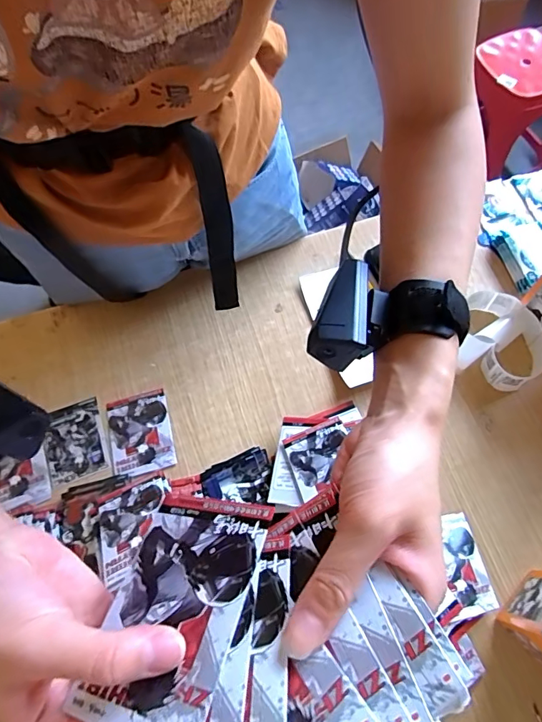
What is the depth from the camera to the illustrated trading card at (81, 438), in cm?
56.1
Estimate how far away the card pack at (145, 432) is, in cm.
56.4
